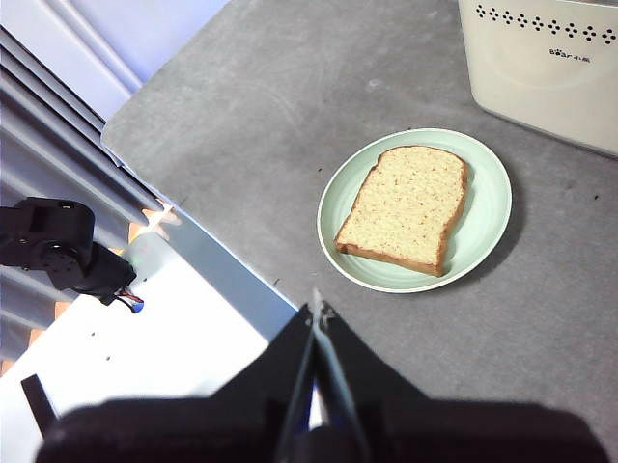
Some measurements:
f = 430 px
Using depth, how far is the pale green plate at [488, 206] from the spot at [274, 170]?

27.6 cm

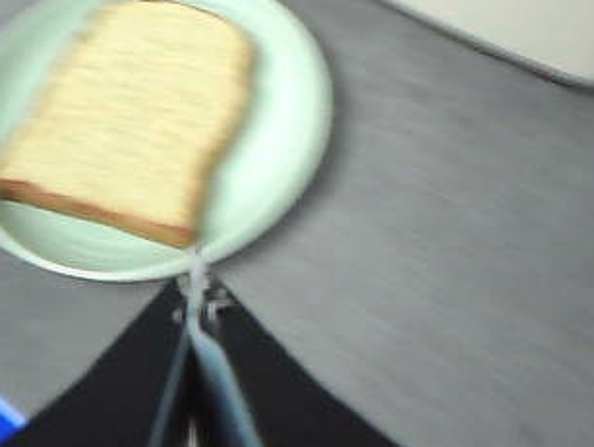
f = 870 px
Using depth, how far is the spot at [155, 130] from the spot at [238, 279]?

9.0 cm

